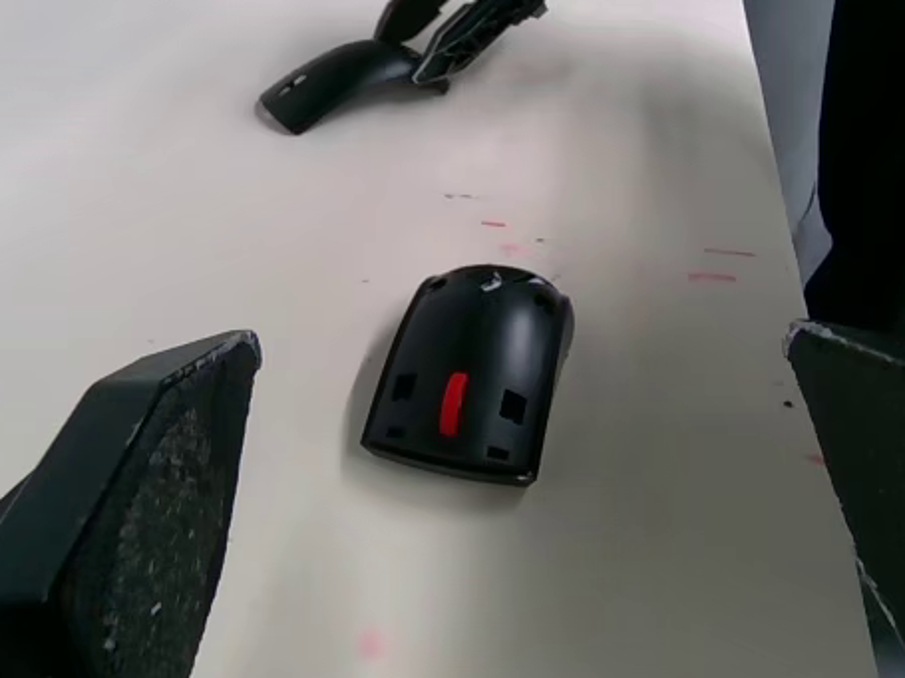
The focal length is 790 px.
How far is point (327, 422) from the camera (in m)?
0.27
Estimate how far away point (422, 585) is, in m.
0.22
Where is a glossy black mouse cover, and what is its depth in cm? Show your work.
Pixel: (460, 408)
Edges: (392, 349), (554, 389)
Size in the image = √((554 − 392)² + (389 − 349)²) = 167 px
Actual size ≈ 5.5 cm
Depth = focal length × actual size ÷ size in the image = 790 × 5.5 ÷ 167 = 26.0 cm
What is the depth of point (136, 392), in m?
0.07
